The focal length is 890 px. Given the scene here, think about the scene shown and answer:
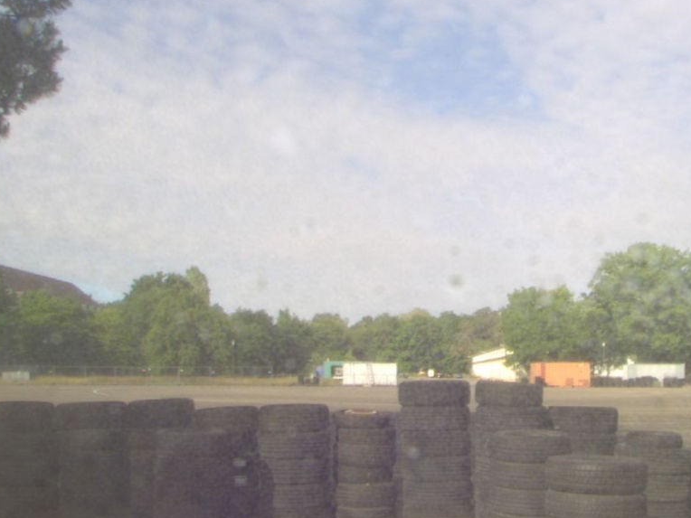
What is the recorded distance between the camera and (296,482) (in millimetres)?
7758

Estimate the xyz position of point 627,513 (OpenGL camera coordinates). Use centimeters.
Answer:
(179, -155, -543)

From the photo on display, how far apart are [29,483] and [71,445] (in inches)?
20.4

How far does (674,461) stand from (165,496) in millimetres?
4088

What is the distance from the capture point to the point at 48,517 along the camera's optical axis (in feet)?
26.4

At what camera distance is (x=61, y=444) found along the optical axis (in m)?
8.32

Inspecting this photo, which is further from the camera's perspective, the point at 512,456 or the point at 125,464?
the point at 125,464

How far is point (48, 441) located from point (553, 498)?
476cm

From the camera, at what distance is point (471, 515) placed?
791cm

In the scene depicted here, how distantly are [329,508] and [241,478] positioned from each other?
0.84 metres

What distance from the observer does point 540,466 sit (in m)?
6.38

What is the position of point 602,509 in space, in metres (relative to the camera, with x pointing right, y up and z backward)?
(1.65, -1.54, -5.47)

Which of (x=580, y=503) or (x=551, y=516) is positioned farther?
(x=551, y=516)

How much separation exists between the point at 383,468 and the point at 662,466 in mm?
2483

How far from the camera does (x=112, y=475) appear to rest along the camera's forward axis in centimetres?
798

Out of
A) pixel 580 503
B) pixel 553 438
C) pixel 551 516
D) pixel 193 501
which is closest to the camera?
pixel 580 503

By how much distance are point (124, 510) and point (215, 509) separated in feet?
3.75

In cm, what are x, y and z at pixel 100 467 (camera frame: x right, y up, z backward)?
(-219, -182, -794)

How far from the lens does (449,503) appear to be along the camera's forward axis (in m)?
7.73

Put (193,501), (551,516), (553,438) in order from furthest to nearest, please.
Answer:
(193,501)
(553,438)
(551,516)

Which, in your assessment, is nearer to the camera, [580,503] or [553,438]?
[580,503]

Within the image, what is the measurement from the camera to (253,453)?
805 centimetres

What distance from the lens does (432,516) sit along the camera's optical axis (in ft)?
25.3
